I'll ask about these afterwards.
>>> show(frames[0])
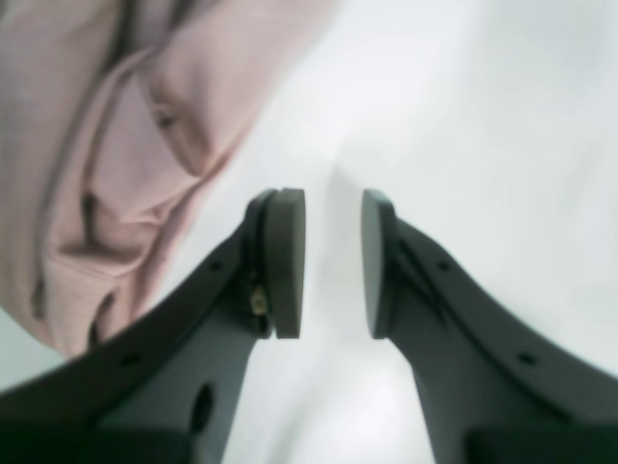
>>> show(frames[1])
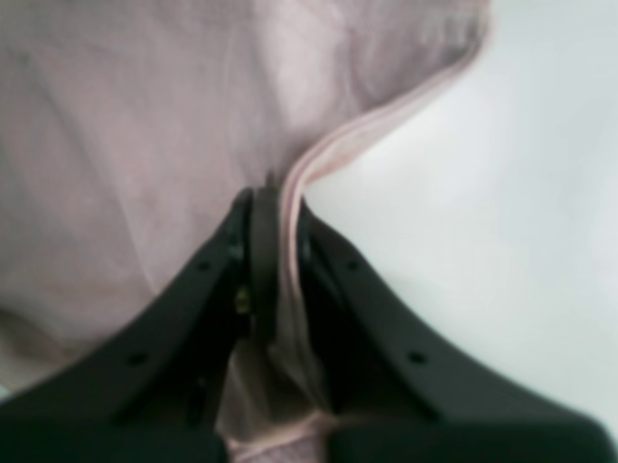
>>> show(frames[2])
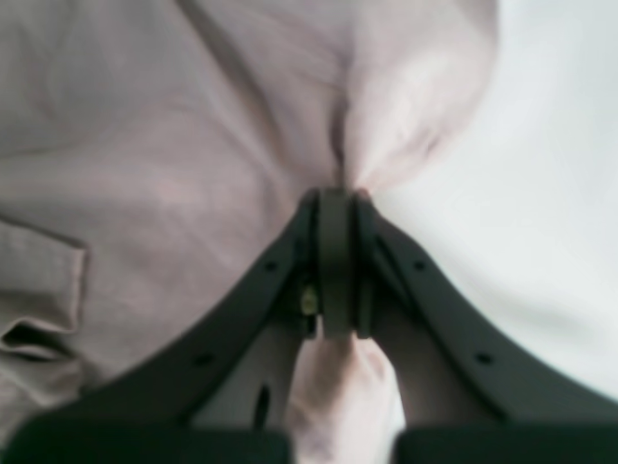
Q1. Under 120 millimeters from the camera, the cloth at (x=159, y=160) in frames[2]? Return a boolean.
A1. False

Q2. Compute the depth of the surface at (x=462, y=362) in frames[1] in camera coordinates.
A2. Its depth is about 60 millimeters.

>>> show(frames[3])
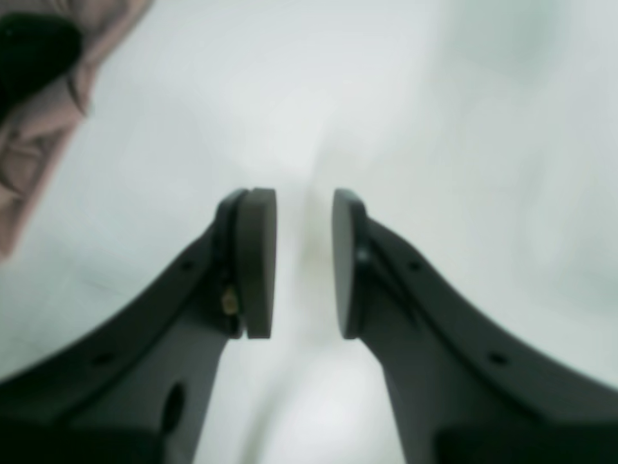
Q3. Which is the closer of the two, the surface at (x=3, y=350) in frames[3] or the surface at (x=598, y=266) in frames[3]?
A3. Going with the surface at (x=598, y=266) in frames[3].

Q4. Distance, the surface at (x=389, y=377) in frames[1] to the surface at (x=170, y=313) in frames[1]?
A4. About 42 millimeters apart.

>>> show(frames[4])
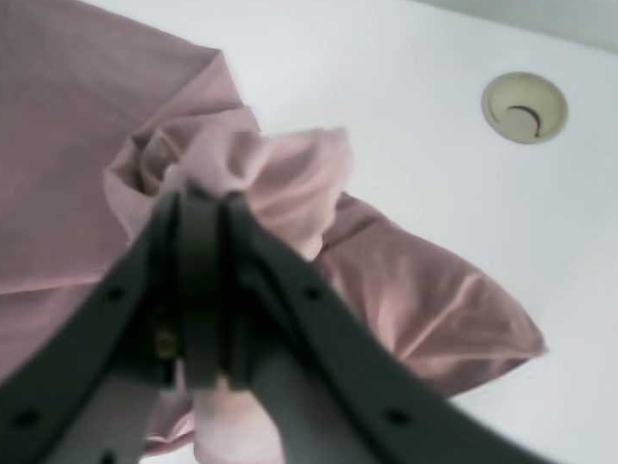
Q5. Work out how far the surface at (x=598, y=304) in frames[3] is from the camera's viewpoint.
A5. I'd say 143 millimeters.

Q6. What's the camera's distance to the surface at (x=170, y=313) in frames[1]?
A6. It's about 67 millimeters away.

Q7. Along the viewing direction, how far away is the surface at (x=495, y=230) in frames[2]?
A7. The surface at (x=495, y=230) in frames[2] sits about 125 millimeters away.

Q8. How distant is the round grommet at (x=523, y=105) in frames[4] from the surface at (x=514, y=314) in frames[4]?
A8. Close to 180 millimeters.

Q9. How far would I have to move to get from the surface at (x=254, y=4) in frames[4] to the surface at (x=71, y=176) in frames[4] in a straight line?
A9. The distance is about 227 millimeters.

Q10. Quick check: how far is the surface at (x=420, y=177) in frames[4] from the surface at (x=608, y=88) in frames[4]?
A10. ~186 millimeters

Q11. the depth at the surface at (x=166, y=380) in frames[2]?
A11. Close to 57 millimeters.

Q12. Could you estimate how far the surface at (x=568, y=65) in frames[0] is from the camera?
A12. 128 millimeters.

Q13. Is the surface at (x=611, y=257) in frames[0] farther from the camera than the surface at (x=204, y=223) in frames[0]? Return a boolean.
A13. False

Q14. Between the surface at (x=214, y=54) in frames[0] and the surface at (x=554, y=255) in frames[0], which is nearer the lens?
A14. That's the surface at (x=554, y=255) in frames[0].

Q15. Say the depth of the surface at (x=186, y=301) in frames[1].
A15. Approximately 70 millimeters.

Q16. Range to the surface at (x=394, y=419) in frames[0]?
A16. Approximately 142 millimeters.

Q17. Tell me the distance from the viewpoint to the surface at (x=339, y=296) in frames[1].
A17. 77 millimeters or so.

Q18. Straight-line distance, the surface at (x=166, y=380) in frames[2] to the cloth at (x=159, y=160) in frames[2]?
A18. ~138 millimeters

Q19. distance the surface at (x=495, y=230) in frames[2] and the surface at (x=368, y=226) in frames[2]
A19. Somewhere around 60 millimeters.

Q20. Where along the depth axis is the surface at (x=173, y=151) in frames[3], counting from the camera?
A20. That's 201 millimeters.

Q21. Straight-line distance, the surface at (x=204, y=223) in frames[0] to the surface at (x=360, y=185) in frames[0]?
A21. My estimate is 83 millimeters.

